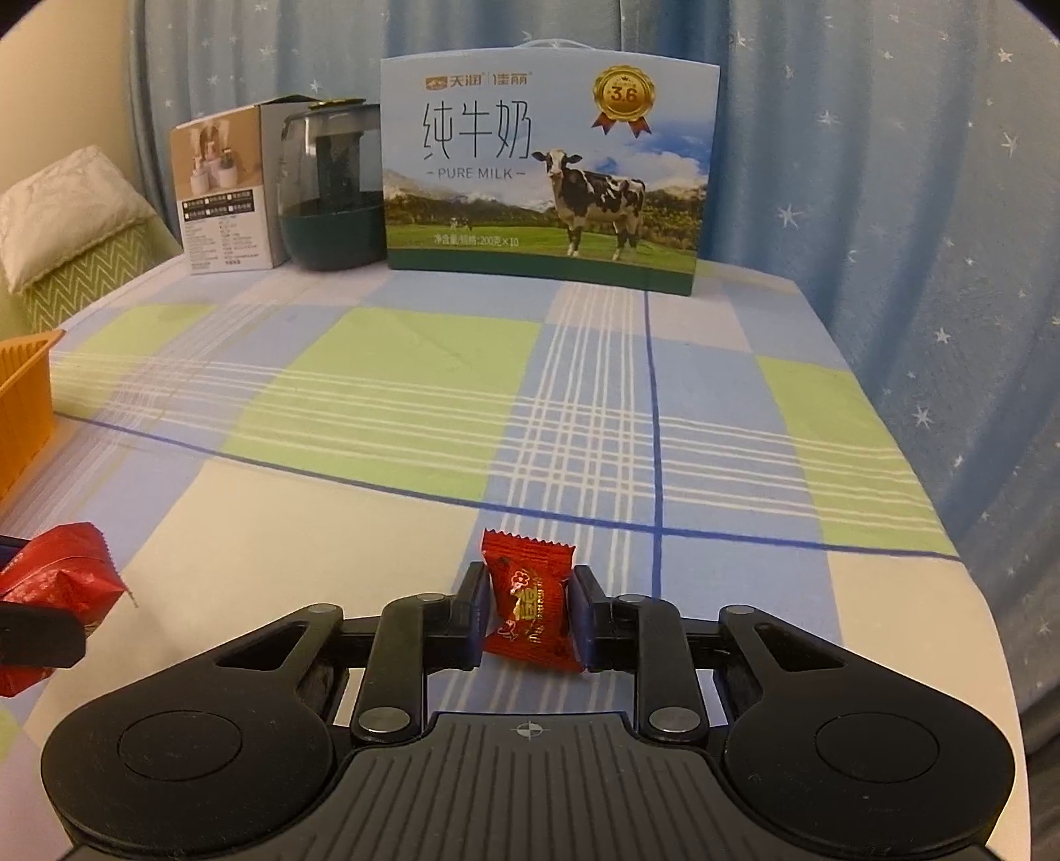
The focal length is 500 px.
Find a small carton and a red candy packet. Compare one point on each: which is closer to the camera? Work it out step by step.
Small carton: pixel (226, 156), depth ≈ 36.3 cm
Red candy packet: pixel (528, 569), depth ≈ 13.6 cm
Compare the depths: 13.6 < 36.3
Closer: red candy packet
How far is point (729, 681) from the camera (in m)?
0.076
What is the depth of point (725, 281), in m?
0.426
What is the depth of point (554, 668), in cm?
13.7
